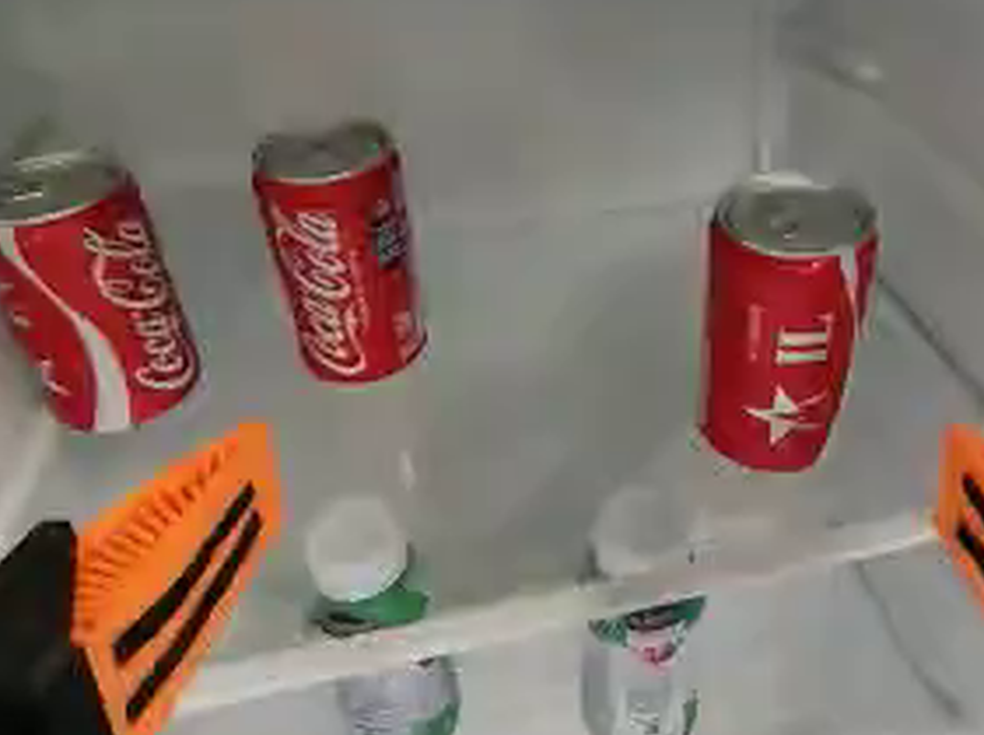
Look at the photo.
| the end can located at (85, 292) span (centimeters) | 11.1 |
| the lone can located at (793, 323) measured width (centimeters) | 5.5 |
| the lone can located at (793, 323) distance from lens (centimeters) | 27.9 |
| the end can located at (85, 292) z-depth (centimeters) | 30.5 |
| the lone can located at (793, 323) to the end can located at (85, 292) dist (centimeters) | 25.4 |
